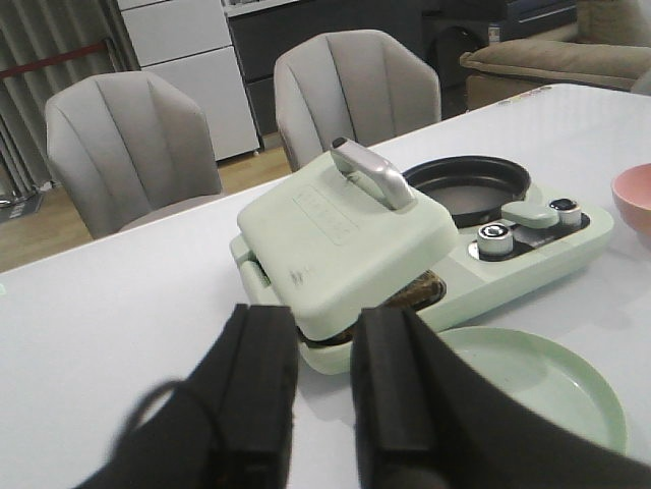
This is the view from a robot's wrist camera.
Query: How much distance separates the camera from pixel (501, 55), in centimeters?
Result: 175.9 cm
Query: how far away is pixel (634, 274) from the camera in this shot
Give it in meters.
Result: 0.516 m
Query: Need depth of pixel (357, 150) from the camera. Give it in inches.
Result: 19.7 in
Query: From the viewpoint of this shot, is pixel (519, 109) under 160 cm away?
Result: yes
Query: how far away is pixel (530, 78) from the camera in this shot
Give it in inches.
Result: 65.1 in
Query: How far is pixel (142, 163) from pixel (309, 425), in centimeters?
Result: 142.3 cm
